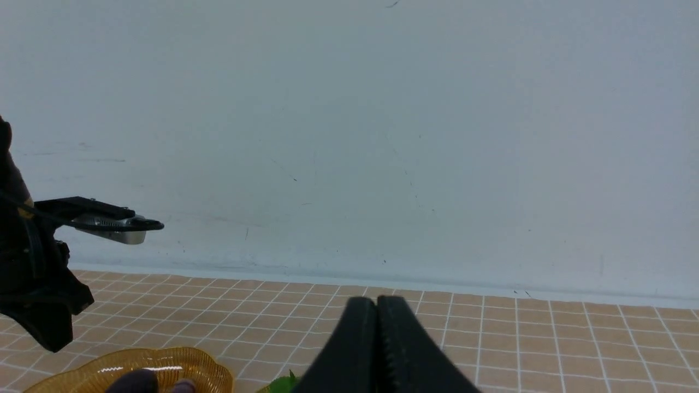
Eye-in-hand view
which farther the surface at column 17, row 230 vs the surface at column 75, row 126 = surface at column 75, row 126
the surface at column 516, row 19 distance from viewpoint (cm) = 68
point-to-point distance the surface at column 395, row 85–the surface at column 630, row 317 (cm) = 49
